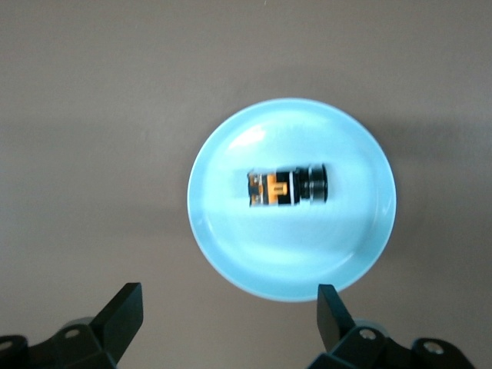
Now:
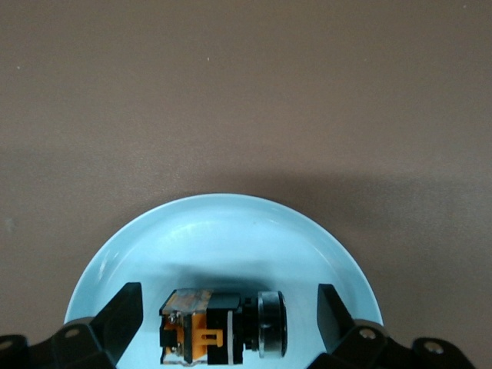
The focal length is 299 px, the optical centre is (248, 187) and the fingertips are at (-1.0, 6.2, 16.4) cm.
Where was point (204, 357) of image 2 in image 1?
[276, 202]
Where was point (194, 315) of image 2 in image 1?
[268, 175]
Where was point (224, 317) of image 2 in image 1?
[287, 176]
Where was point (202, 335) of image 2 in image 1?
[274, 188]
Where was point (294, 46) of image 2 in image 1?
out of view
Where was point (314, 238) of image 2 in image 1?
[353, 132]
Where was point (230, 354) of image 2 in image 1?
[292, 198]
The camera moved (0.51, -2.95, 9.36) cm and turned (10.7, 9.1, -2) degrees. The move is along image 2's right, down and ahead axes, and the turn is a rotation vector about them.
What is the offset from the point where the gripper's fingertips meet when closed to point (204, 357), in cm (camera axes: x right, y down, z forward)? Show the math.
Same point in image 1: (276, 202)
Lens distortion: small
With the camera's turn undone = (276, 202) rotated by (-10.7, -9.1, 2) degrees = (227, 259)
Shift in y = 259 - 357 = -98 px
Pixels from centre = 259 - 187 = 72 px
Depth = (focal length × move down - pixels from centre × move ahead) / shift = (299 × (-2.95) - 72 × 9.36) / (-98) = (-882.05 - 673.92) / (-98) = -1555.97 / (-98) = 15.9 cm
Right of the camera = (x - centre x) × depth / focal length = (204 - 248) × 15.9 / 299 = -2.3 cm
Down from the camera = (y - centre y) × depth / focal length = (357 - 187) × 15.9 / 299 = 9.0 cm
From the fingertips = (right, down, depth) - fingertips = (-2.3, 9.0, 15.9) - (-1.0, 6.2, 16.4) = (-1.3, 2.8, -0.5) cm
Between the fingers? no
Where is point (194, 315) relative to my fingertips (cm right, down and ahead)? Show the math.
Same point in image 1: (268, 175)
Lens distortion: small
With the camera's turn undone = (268, 175) rotated by (-10.7, -9.1, 2) degrees = (220, 231)
Shift in y = 231 - 315 = -84 px
Pixels from centre = 231 - 187 = 44 px
Depth = (focal length × move down - pixels from centre × move ahead) / shift = (299 × (-2.95) - 44 × 9.36) / (-84) = (-882.05 - 411.84) / (-84) = -1293.89 / (-84) = 15.4 cm
Right of the camera = (x - centre x) × depth / focal length = (194 - 248) × 15.4 / 299 = -2.8 cm
Down from the camera = (y - centre y) × depth / focal length = (315 - 187) × 15.4 / 299 = 6.6 cm
From the fingertips = (right, down, depth) - fingertips = (-2.8, 6.6, 15.4) - (-1.0, 6.2, 16.4) = (-1.8, 0.4, -1.0) cm
Between the fingers? yes
